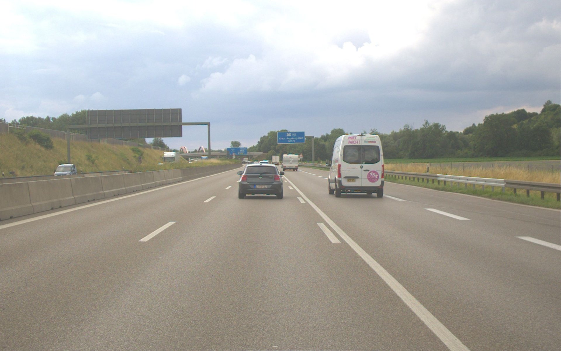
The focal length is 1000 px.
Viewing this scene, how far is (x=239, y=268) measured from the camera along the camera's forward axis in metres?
14.6

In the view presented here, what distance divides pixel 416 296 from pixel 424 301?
1.43ft

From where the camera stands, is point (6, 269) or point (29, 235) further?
point (29, 235)

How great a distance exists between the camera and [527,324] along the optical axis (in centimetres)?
980

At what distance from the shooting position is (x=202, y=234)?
21137mm

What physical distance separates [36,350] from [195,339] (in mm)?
1409

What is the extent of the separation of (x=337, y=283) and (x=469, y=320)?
3.06 meters

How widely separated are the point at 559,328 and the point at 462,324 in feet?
3.04

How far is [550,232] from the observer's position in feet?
74.0

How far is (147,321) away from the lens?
32.5ft

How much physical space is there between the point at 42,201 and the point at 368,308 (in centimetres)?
1930

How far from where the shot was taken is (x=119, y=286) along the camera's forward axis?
40.6 ft

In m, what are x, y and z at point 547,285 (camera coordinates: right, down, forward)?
(3.47, 1.46, 12.93)

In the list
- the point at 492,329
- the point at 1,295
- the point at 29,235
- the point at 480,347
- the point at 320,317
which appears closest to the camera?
the point at 480,347

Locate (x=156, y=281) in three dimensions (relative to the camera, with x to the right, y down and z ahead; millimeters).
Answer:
(-1576, 1412, 12951)

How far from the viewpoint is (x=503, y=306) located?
36.4 feet

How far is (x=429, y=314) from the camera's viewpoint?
10377 mm

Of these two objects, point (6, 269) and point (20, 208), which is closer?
point (6, 269)

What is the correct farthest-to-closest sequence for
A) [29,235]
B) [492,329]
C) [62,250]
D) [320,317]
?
[29,235], [62,250], [320,317], [492,329]

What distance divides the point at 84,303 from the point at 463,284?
16.6ft

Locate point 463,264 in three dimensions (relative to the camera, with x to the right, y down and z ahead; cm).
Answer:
(290, 144, 1567)

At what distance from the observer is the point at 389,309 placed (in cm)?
1068

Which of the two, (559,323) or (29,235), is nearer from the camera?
(559,323)
